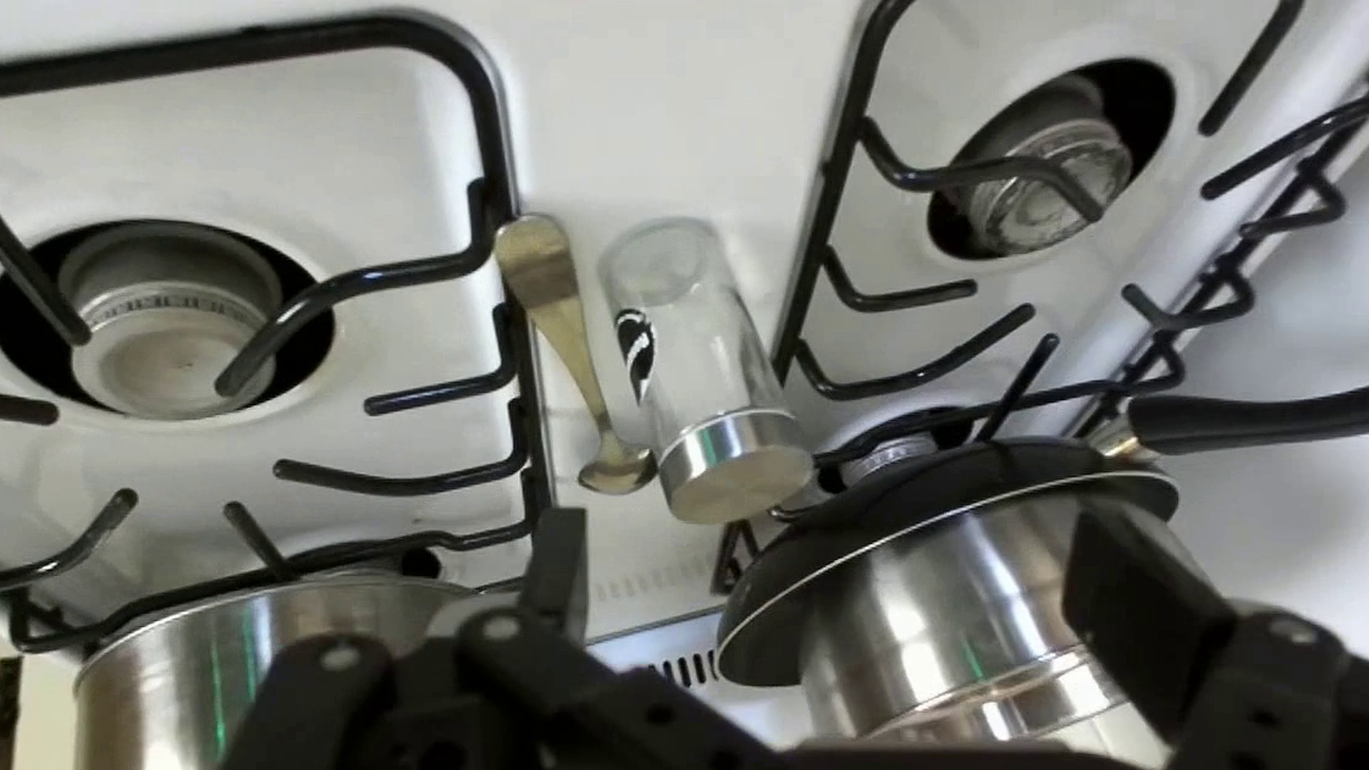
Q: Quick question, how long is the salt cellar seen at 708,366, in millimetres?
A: around 101 mm
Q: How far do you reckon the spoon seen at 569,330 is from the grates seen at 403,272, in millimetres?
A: around 82 mm
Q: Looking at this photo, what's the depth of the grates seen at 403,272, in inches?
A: around 9.6 in
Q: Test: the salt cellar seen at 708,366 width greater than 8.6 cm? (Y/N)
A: N
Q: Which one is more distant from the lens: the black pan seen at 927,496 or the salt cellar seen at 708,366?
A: the black pan
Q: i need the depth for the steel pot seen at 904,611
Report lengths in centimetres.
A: around 38.2 cm
